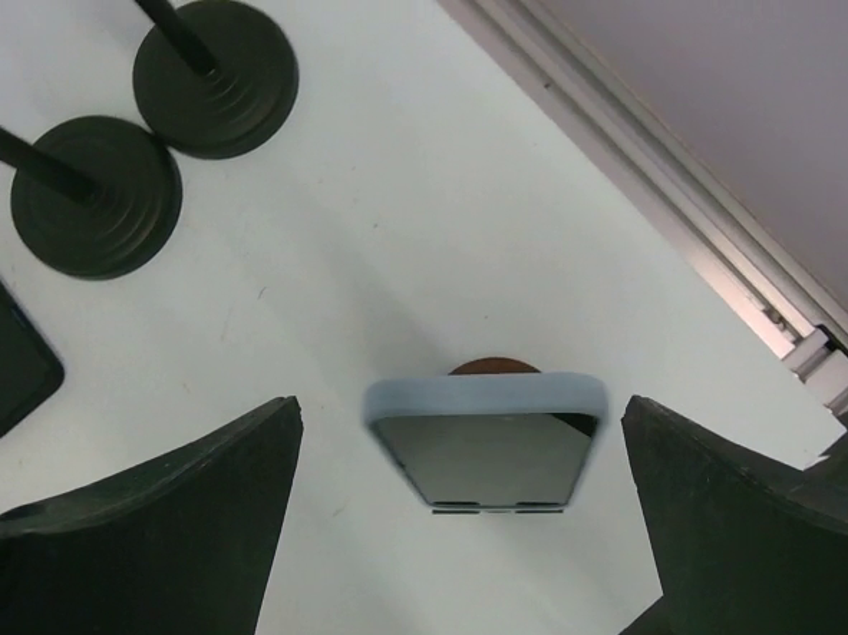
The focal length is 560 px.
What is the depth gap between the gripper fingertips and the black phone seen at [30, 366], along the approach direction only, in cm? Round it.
14 cm from the fingertips.

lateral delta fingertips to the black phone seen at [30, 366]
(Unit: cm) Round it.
About 28 cm to the left.

